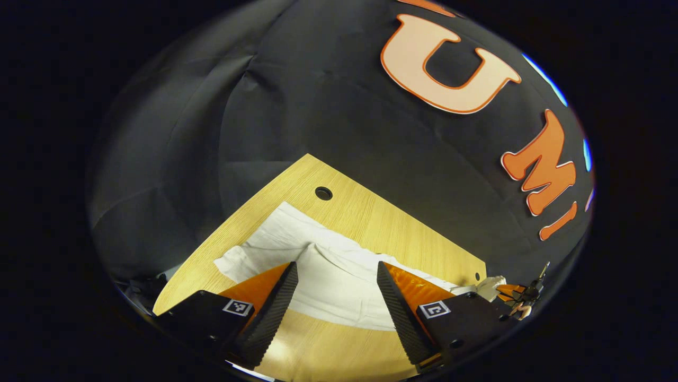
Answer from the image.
Query: quick check: the spot at pixel (235, 283) or the spot at pixel (293, 233) closer to cam?
Result: spot at pixel (235, 283)
Query: Measure the spot at pixel (230, 128) to the spot at pixel (456, 167), straight line. Measure in cm. Just the number.
Result: 65.7
Query: Is the spot at pixel (230, 128) or the spot at pixel (431, 230) the nearer one?
Result: spot at pixel (230, 128)
